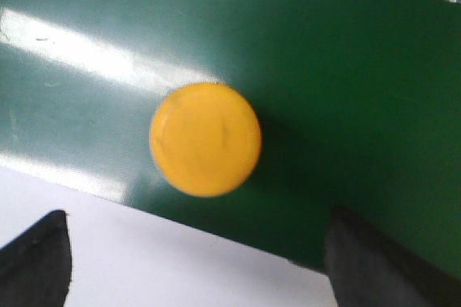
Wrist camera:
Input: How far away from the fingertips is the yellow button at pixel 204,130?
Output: My estimate: 4.3 cm.
